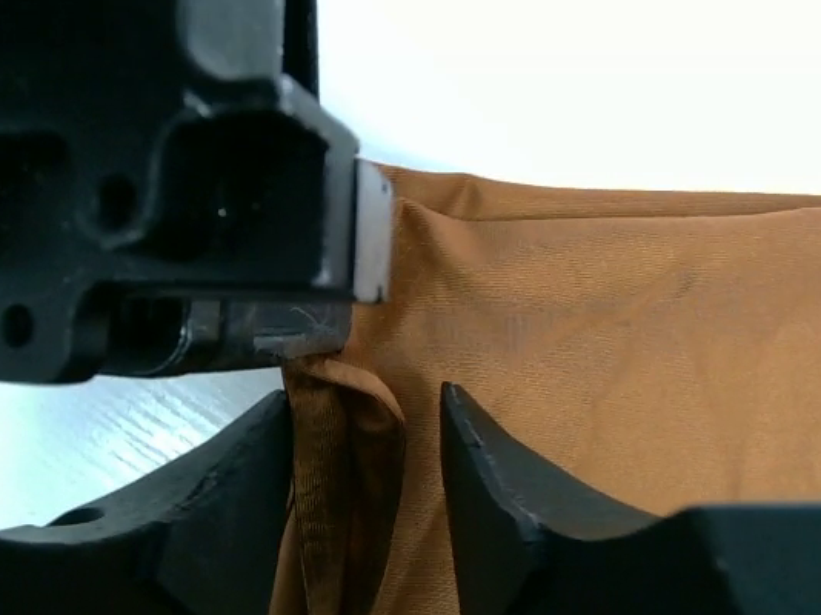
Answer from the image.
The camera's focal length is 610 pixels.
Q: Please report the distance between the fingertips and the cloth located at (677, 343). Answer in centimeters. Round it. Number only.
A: 9
